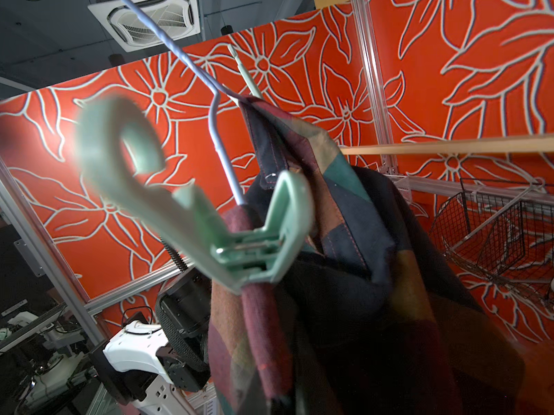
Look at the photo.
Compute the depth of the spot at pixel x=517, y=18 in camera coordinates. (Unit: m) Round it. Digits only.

0.38

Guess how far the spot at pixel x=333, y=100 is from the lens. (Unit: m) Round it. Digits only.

0.74

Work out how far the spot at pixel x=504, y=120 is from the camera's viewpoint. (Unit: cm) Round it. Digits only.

45

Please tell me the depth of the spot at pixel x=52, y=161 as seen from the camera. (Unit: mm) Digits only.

605

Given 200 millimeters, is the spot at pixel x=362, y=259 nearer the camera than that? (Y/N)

Y

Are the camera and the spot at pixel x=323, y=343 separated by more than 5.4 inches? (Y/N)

N

